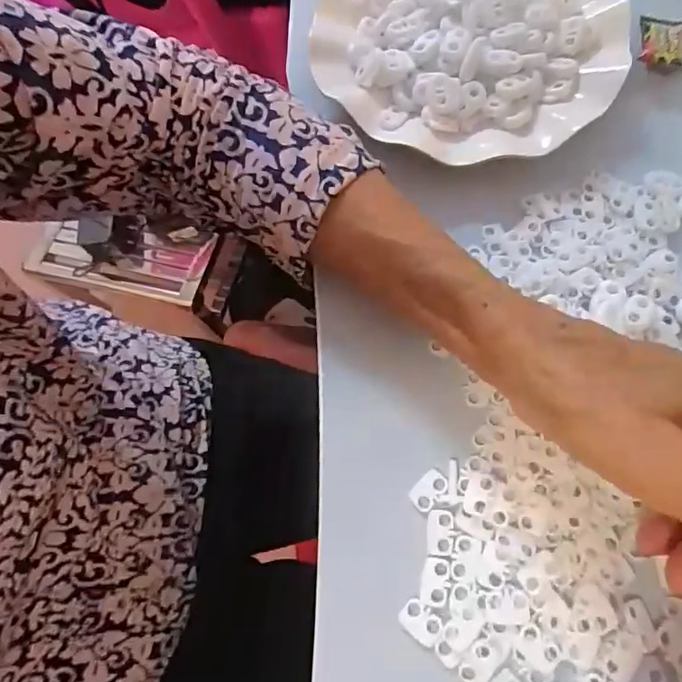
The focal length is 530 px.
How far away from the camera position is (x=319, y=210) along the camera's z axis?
9.34 inches

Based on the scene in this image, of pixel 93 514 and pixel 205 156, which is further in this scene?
pixel 93 514

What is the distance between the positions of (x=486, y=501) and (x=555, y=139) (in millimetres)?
190

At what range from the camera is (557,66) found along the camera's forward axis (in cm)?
28.2

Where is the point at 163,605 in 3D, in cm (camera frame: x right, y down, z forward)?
(-10.1, 15.4, 35.2)

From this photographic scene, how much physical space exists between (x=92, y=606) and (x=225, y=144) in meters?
0.263

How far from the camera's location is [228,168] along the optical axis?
25.4 cm

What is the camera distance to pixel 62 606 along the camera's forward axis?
317 millimetres

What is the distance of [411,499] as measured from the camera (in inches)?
9.86

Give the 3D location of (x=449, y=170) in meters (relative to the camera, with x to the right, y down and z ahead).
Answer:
(0.060, -0.093, 0.275)

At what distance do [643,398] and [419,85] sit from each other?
0.210 meters

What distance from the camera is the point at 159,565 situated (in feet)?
1.171

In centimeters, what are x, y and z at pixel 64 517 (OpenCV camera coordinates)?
(-14.2, 9.0, 31.4)

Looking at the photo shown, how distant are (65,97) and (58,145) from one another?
0.064 ft

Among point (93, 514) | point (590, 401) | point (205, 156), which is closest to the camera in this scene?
point (590, 401)

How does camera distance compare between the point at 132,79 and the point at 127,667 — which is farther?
the point at 127,667

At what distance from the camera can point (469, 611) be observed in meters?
0.233

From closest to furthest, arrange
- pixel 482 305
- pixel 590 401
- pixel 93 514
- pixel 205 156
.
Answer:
pixel 590 401
pixel 482 305
pixel 205 156
pixel 93 514

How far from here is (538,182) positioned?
0.899 feet

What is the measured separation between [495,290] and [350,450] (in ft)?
0.350

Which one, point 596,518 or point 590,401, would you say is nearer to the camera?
point 590,401

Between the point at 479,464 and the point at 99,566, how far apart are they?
222 millimetres

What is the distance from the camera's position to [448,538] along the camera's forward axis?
9.58 inches
